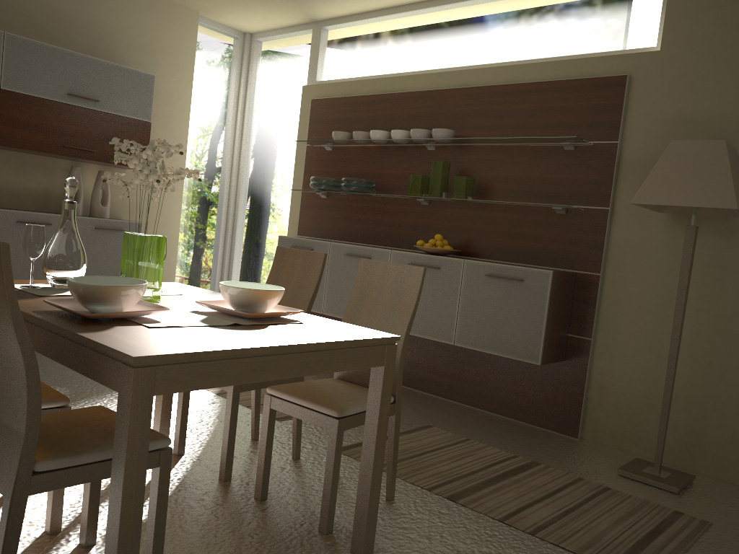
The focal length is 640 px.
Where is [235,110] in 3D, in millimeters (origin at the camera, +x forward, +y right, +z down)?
(6469, -1353, -1682)

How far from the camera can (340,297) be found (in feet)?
16.0

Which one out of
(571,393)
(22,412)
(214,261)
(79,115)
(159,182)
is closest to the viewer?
(22,412)

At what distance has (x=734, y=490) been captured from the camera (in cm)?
338

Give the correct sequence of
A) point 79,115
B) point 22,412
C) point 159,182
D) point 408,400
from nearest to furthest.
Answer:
point 22,412
point 159,182
point 408,400
point 79,115

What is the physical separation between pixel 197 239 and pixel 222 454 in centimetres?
390

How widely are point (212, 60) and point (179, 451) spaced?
14.4 feet

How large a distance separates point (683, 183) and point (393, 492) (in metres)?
2.06

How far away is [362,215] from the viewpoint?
17.1 feet

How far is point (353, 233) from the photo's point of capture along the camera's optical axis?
5283 millimetres

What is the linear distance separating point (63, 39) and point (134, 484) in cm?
464

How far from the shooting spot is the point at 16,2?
477 centimetres

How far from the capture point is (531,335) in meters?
3.85

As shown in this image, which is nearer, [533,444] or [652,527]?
[652,527]

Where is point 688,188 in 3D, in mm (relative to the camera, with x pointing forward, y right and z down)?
(3162, 1578, -437)

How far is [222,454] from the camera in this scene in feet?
9.08

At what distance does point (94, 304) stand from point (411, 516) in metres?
1.52

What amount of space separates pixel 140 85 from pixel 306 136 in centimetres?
143

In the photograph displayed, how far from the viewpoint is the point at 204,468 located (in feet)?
9.47

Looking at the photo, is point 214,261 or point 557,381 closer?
point 557,381

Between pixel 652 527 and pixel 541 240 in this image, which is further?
pixel 541 240

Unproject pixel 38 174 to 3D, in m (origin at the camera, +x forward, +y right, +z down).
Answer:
(5.04, -2.61, -0.81)

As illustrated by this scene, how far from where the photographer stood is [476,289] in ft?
13.5
